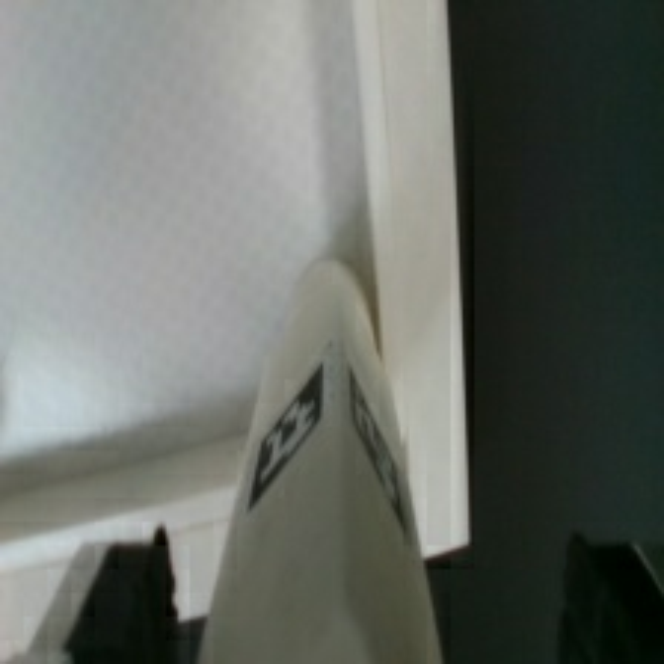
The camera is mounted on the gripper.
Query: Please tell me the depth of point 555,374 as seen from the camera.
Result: Around 197 millimeters
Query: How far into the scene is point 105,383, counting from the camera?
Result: Around 192 millimeters
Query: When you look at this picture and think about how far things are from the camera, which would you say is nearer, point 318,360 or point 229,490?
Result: Point 318,360
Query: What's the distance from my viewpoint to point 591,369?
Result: Around 197 millimeters
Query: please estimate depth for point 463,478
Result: Around 173 millimeters
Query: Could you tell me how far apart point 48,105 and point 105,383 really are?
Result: Around 63 millimeters
